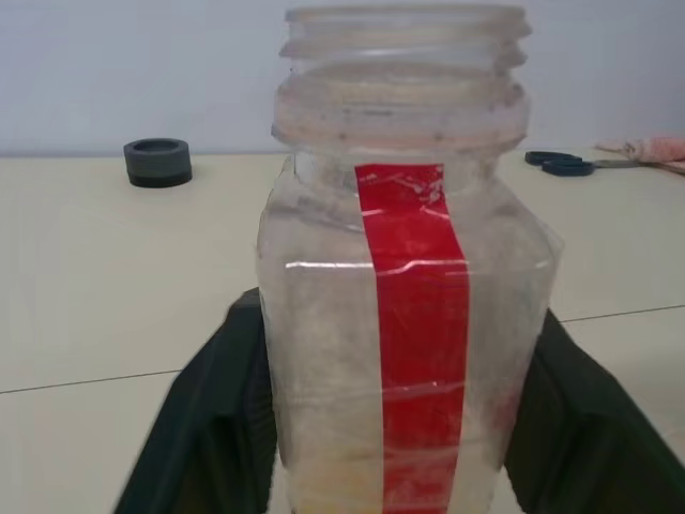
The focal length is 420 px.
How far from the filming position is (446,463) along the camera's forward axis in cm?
6.8

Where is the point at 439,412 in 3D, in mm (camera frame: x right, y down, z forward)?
(14, 23, 64)

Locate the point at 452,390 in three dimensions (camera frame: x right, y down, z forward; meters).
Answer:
(0.015, 0.020, 0.063)

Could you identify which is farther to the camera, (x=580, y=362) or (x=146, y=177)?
(x=146, y=177)

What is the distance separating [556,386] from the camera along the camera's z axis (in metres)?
0.062

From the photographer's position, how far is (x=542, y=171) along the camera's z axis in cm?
56.5

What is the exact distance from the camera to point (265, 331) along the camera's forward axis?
0.222 feet

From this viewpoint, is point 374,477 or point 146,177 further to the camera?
point 146,177

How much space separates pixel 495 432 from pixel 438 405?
0.49 inches

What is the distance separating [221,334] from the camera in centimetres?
7.0

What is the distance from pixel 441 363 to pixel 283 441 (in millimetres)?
31

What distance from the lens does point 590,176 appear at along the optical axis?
1.859ft

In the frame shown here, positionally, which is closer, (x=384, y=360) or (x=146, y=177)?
(x=384, y=360)

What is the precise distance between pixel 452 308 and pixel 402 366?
0.011 m

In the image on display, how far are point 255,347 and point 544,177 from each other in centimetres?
56.1

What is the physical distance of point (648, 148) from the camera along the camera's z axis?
618mm

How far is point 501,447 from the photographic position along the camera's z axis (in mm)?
70

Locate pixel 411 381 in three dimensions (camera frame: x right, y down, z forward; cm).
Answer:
(0.9, 1.8, 6.3)

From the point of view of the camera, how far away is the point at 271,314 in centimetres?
6.5

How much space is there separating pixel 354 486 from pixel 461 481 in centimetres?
1.8

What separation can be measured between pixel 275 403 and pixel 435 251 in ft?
0.118
